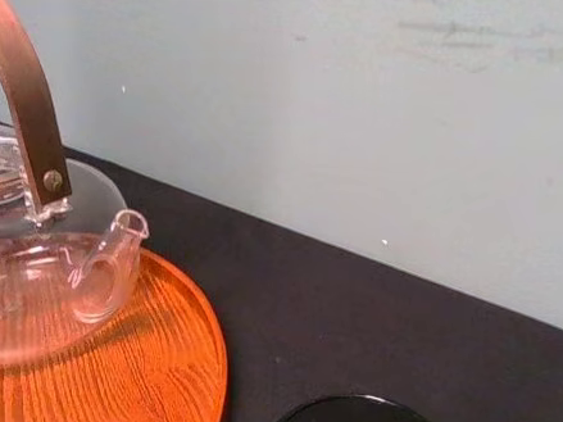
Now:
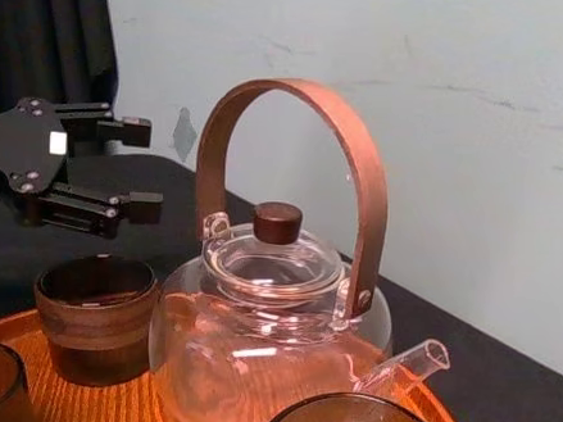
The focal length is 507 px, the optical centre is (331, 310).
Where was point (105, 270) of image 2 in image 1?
out of view
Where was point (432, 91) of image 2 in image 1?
out of view
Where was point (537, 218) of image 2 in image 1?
[295, 96]
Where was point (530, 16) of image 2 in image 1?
out of view
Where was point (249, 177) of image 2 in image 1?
hidden
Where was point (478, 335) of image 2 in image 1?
[270, 228]
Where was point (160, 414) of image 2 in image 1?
out of view
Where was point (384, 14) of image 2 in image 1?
out of view
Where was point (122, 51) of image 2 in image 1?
out of view
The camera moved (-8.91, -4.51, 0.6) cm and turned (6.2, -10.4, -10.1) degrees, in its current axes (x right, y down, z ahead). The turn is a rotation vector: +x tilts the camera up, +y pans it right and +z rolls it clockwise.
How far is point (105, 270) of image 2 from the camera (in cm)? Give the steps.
Same point in image 1: out of view, so can't triangulate
Depth by eye ≈ 33.4 cm
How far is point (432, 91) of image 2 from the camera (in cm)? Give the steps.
Same point in image 1: out of view, so can't triangulate
Depth by eye ≈ 41.9 cm
